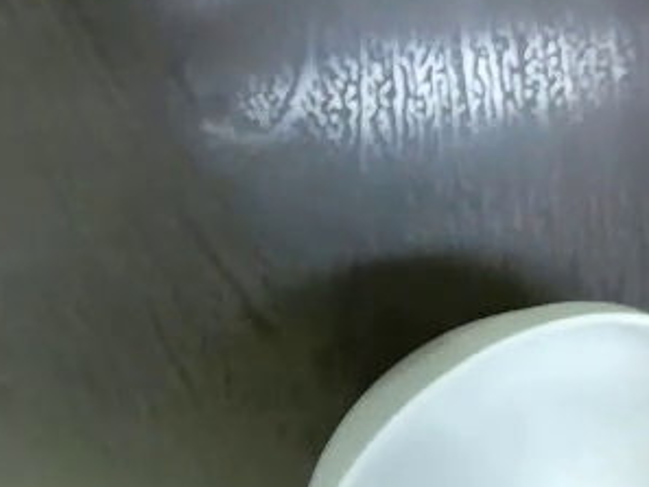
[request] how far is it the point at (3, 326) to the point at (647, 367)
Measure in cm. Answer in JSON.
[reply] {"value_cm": 14.2}
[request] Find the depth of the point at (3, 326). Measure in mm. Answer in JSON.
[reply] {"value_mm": 174}
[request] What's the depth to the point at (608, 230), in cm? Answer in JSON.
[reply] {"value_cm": 20.2}
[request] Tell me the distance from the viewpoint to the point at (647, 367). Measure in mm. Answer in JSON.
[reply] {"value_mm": 149}
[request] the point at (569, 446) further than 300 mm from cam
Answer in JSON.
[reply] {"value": false}
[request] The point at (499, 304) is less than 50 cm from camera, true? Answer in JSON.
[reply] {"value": true}
